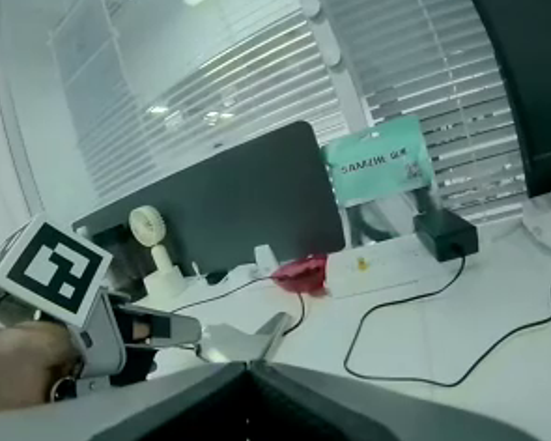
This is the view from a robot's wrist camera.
From the camera, how far is the spot at pixel (157, 206) in mm? Return JSON.
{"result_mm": 611}
From the camera, how far is the spot at pixel (367, 382) in mm? Return JSON.
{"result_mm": 214}
From the camera, how far is the spot at pixel (398, 284) in mm? Return JSON.
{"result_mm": 342}
